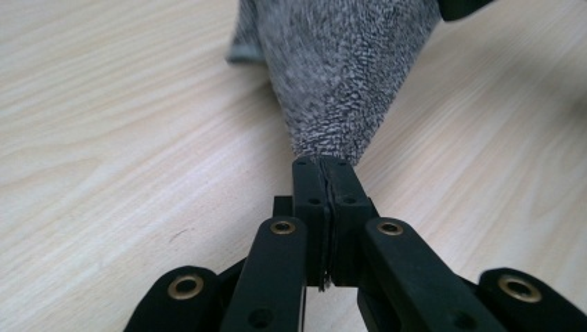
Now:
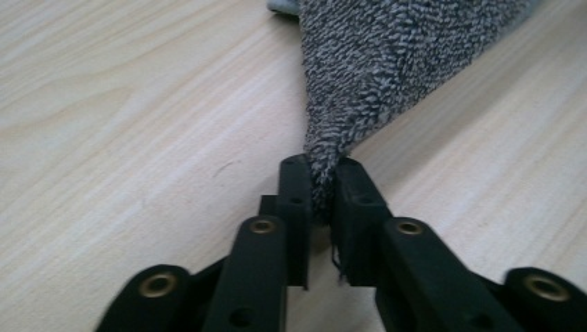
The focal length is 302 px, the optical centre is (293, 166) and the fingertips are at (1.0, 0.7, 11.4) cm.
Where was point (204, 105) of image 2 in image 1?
[165, 178]
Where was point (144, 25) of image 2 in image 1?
[119, 104]
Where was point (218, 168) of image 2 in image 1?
[173, 234]
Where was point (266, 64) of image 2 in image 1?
[222, 145]
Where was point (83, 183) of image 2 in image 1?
[42, 245]
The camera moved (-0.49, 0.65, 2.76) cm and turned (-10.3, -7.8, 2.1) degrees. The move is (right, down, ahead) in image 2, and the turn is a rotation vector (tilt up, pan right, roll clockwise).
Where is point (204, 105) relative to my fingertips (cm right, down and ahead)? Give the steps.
Match in image 1: (165, 178)
Lens distortion: small
With the camera's turn undone = (165, 178) rotated by (10.3, 7.8, -2.1) degrees = (210, 128)
Parallax in y = 128 − 105 = 23 px
Pixels from centre = 128 − 166 = -38 px
Depth = (focal length × move down − pixels from centre × move ahead) / parallax = (302 × 0.65 − (-38) × 2.76) / 23 = (196.3 − (-104.88)) / 23 = 301.18 / 23 = 13.1 cm
Right of the camera = (x − centre x) × depth / focal length = (204 − 293) × 13.1 / 302 = -3.9 cm
Down from the camera = (y − centre y) × depth / focal length = (105 − 166) × 13.1 / 302 = -2.6 cm
Offset = (right, down, depth) − fingertips = (-3.9, -2.6, 13.1) − (1.0, 0.7, 11.4) = (-4.9, -3.3, 1.7) cm
Between the fingers? no
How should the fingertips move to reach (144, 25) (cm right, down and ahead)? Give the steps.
Match in image 1: (119, 104)
Lens distortion: small
With the camera's turn undone = (119, 104) rotated by (10.3, 7.8, -2.1) degrees = (160, 57)
Parallax in y = 57 − 25 = 32 px
Pixels from centre = 57 − 166 = -109 px
Depth = (focal length × move down − pixels from centre × move ahead) / parallax = (302 × 0.65 − (-109) × 2.76) / 32 = (196.3 − (-300.84)) / 32 = 497.14 / 32 = 15.5 cm
Right of the camera = (x − centre x) × depth / focal length = (144 − 293) × 15.5 / 302 = -7.6 cm
Down from the camera = (y − centre y) × depth / focal length = (25 − 166) × 15.5 / 302 = -7.2 cm
Offset = (right, down, depth) − fingertips = (-7.6, -7.2, 15.5) − (1.0, 0.7, 11.4) = (-8.6, -7.9, 4.1) cm
Between the fingers? no
